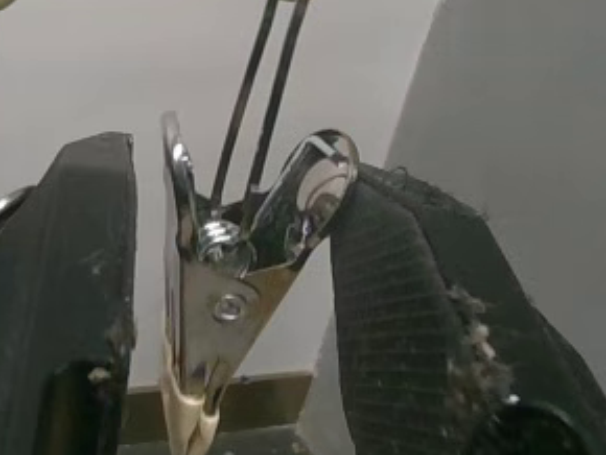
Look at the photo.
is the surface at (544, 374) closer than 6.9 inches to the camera yep
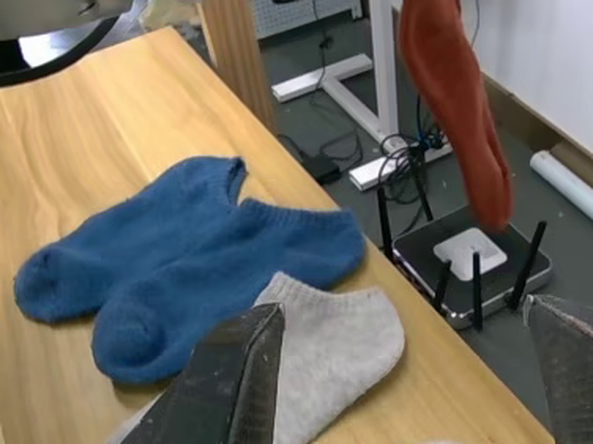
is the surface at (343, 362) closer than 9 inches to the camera nope
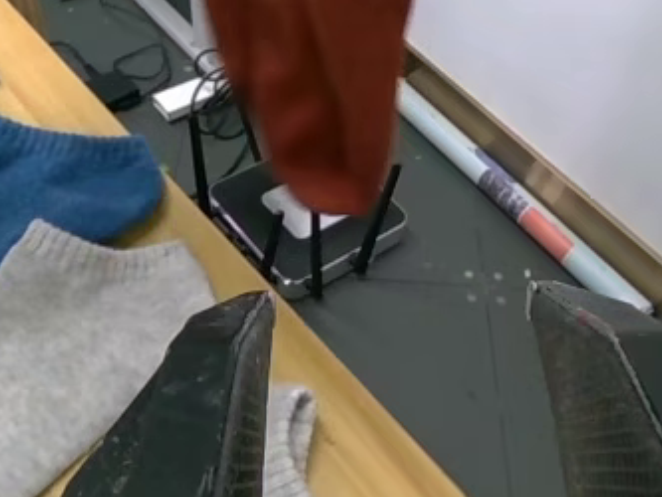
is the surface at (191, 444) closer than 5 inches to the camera yep
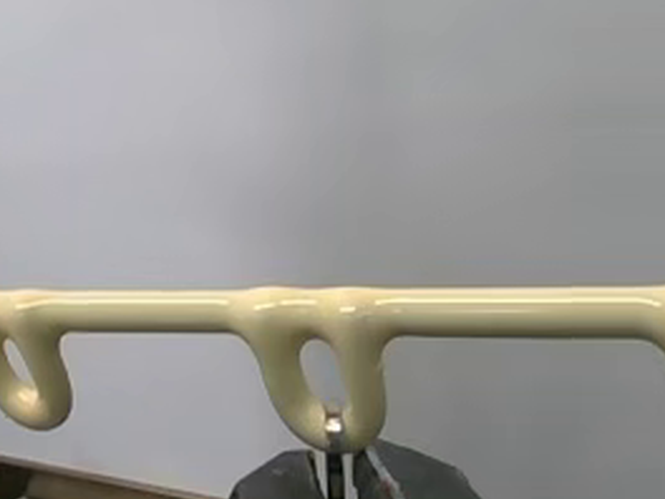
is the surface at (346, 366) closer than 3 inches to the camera nope
